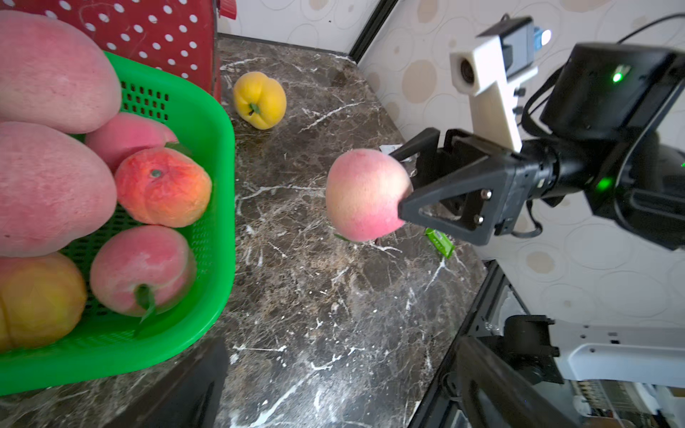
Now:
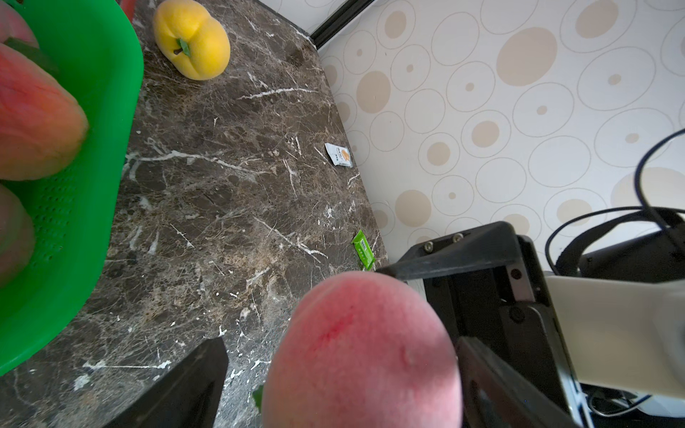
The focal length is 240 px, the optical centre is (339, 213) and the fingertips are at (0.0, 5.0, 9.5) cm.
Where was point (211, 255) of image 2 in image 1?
[300, 262]
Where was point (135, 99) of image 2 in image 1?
[234, 156]
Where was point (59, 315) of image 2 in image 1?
[219, 303]
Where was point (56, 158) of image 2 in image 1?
[200, 206]
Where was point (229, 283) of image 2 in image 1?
[318, 283]
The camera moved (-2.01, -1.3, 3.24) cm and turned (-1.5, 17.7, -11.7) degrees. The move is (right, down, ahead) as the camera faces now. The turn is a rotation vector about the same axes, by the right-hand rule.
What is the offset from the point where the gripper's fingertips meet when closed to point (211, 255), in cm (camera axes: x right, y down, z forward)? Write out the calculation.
In image 1: (300, 262)
Lens distortion: small, but non-square pixels can throw off triangulation
Estimated depth ≈ 29.4 cm
Right of the camera ≈ -15.8 cm
Down from the camera ≈ 4.9 cm
From the fingertips = (right, down, depth) - fingertips = (-15.8, 4.9, 29.4) - (0.0, 5.0, 9.5) = (-15.8, -0.1, 19.9) cm
Between the fingers? no
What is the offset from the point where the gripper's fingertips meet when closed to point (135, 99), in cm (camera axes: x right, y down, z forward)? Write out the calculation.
In image 1: (234, 156)
Lens distortion: small, but non-square pixels can throw off triangulation
Estimated depth ≈ 18.3 cm
Right of the camera ≈ -15.6 cm
Down from the camera ≈ -8.2 cm
From the fingertips = (right, down, depth) - fingertips = (-15.6, -8.2, 18.3) - (0.0, 5.0, 9.5) = (-15.6, -13.2, 8.8) cm
Between the fingers? no
